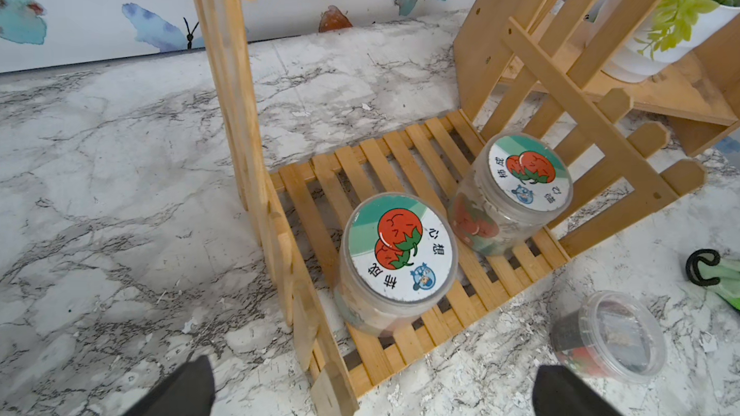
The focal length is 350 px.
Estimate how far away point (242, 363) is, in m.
0.28
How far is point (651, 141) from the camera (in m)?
0.27
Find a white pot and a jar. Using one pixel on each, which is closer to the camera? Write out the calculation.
White pot: pixel (630, 66), depth ≈ 42.1 cm
Jar: pixel (399, 245), depth ≈ 24.2 cm
Comparison: 24.2 < 42.1
Closer: jar
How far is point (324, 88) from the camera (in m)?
0.45
